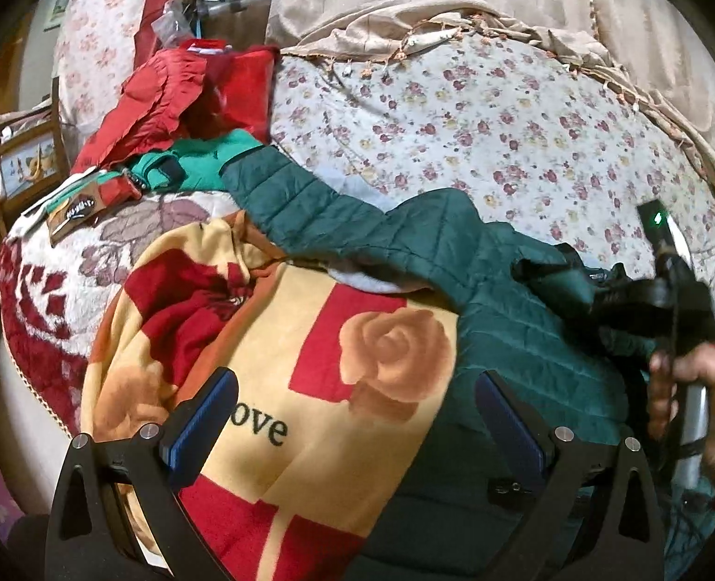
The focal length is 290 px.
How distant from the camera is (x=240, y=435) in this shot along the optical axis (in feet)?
0.53

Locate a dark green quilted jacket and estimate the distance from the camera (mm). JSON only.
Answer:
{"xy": [499, 326], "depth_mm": 231}

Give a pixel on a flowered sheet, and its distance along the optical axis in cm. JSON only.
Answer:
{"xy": [499, 130], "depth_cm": 43.8}

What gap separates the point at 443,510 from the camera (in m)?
0.11

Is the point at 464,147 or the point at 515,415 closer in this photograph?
the point at 515,415

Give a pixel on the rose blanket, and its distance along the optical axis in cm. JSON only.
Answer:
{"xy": [360, 354], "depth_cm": 23.5}

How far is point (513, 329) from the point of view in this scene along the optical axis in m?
0.23

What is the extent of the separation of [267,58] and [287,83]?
3.44 inches

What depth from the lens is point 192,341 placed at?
206mm

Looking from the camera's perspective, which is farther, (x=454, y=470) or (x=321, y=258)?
(x=321, y=258)

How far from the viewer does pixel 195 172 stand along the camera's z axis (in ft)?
1.05

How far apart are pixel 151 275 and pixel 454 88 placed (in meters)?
0.59

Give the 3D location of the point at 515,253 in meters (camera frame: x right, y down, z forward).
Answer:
(0.225, -0.053, 0.362)

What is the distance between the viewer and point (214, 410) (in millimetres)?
84

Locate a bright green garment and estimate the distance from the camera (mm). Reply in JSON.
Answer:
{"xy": [206, 158], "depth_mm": 355}

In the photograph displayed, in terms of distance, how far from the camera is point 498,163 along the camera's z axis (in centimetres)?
44.7

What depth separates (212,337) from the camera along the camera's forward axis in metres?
0.22

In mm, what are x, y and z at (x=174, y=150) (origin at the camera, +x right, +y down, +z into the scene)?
(-278, -215, 334)

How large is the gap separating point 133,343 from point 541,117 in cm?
69.2

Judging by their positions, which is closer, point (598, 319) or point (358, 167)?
point (598, 319)

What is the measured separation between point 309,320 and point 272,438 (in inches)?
4.91
